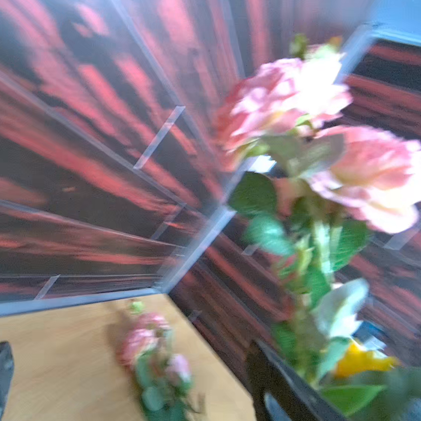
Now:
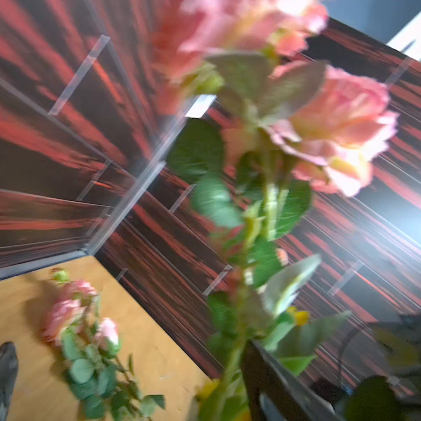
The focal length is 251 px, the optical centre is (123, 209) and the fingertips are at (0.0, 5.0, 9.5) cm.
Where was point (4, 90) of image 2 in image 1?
[105, 154]
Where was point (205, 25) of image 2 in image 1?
[247, 118]
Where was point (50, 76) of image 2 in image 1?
[137, 141]
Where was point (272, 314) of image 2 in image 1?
[327, 334]
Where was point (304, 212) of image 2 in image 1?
[359, 247]
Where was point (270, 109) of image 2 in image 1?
[307, 166]
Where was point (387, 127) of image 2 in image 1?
[420, 175]
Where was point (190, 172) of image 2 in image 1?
[248, 212]
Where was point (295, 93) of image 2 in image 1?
[324, 154]
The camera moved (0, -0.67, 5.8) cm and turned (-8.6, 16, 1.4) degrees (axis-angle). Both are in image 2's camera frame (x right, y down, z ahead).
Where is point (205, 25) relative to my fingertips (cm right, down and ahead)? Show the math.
In image 1: (247, 118)
Lens distortion: small
Without the rotation = (247, 118) rotated by (8.6, -16, -1.4) degrees = (171, 81)
Parallax in y = 81 − 25 = 56 px
Pixels from centre = 81 − 209 = -128 px
Depth = (focal length × move down − pixels from centre × move ahead) / parallax = (251 × (-0.67) − (-128) × 5.8) / 56 = (-168.17 − (-742.4)) / 56 = 574.23 / 56 = 10.3 cm
Right of the camera ≈ 3.3 cm
Down from the camera ≈ -7.1 cm
Offset = (right, down, depth) − fingertips = (3.3, -7.1, 10.3) − (0.0, 5.0, 9.5) = (3.3, -12.1, 0.8) cm
Would closing now pinch that exact spot? no
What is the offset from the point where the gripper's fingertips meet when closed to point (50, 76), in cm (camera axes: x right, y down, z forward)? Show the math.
In image 1: (137, 141)
Lens distortion: small, but non-square pixels can throw off triangulation
Depth by eye ≈ 27.3 cm
Right of the camera ≈ -8.0 cm
Down from the camera ≈ -13.6 cm
Offset = (right, down, depth) − fingertips = (-8.0, -13.6, 27.3) − (0.0, 5.0, 9.5) = (-8.0, -18.6, 17.8) cm
Would closing now pinch that exact spot? no
